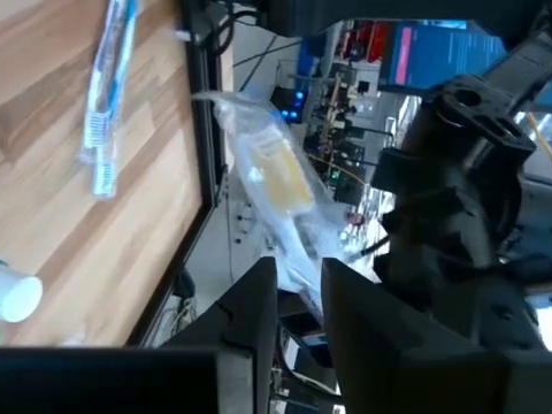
Best lateral move for the gripper to clear the white cap seen at (4, 294): right.
The vertical direction in the image that takes the gripper away from the white cap seen at (4, 294) is up.
